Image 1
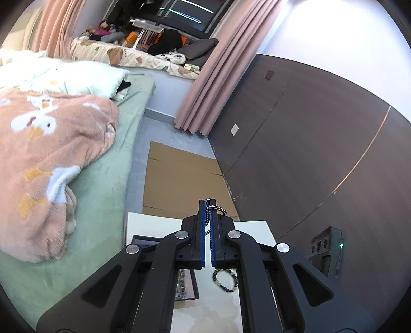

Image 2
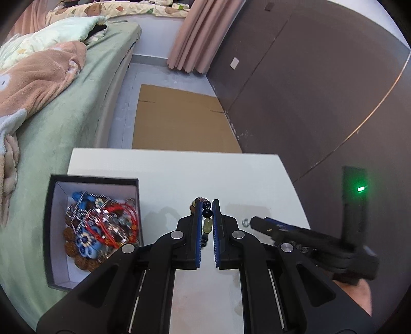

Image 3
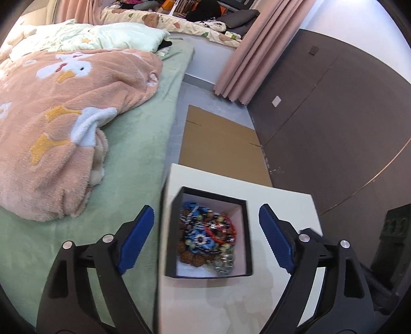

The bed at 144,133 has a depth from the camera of 32 cm.
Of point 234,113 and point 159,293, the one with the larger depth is point 234,113.
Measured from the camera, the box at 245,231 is 21 cm away.
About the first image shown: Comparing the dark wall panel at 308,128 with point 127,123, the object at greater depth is the dark wall panel at 308,128.
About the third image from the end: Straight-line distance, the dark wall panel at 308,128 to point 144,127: 142 cm.
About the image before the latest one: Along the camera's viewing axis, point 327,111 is 52 cm out.
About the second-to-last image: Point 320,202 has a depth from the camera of 55 cm.
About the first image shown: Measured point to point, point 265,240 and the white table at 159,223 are 33 cm apart.
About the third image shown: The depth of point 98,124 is 21 cm.
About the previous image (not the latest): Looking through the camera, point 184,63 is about 132 cm away.
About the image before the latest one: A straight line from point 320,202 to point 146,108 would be 113 cm long.
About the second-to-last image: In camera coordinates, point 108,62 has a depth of 38 cm.
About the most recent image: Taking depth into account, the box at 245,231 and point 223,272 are 7 cm apart.
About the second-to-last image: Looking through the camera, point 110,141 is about 72 cm away.
